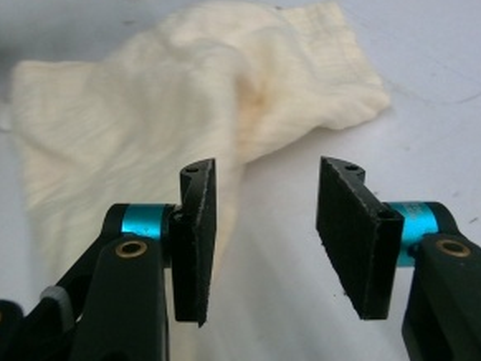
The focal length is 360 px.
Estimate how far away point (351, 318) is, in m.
0.149
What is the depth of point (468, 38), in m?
0.242
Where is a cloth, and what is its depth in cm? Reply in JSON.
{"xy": [245, 73], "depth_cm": 19.5}
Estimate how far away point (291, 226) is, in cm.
17.9
